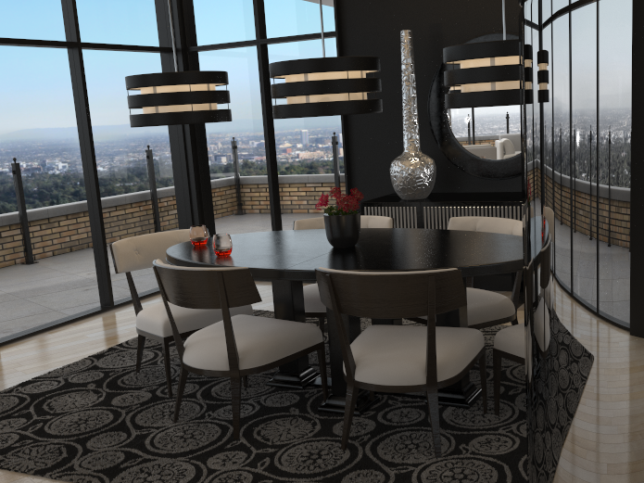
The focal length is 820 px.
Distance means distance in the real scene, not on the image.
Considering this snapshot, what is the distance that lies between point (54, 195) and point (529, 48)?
612cm

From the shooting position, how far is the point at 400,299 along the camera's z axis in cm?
322

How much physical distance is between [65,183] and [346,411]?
361 cm

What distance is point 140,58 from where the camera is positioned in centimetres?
693

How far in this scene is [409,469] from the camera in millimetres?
3222

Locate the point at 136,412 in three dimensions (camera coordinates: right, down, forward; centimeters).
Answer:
(-93, 86, 414)

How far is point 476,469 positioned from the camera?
10.4ft

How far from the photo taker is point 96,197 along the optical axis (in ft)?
21.1

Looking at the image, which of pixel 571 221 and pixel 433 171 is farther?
pixel 433 171

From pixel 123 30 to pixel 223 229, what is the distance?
1868 millimetres

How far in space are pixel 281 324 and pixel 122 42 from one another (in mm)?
3712

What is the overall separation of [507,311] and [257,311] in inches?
92.8

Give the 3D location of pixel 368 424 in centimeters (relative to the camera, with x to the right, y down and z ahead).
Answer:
(21, 85, 375)

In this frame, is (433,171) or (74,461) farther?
(433,171)

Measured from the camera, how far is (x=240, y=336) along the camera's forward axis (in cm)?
384

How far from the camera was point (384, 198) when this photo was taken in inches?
245

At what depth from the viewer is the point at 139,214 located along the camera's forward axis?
693 cm

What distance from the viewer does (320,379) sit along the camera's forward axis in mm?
4363

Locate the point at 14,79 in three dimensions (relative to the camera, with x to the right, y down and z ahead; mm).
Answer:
(-2123, -1116, 5847)

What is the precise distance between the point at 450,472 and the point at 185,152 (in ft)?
15.8

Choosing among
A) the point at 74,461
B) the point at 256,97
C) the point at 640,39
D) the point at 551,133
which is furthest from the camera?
the point at 256,97

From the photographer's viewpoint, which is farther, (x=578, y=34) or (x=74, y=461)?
(x=74, y=461)

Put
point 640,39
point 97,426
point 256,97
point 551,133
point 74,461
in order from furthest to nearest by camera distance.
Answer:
point 256,97, point 97,426, point 74,461, point 551,133, point 640,39
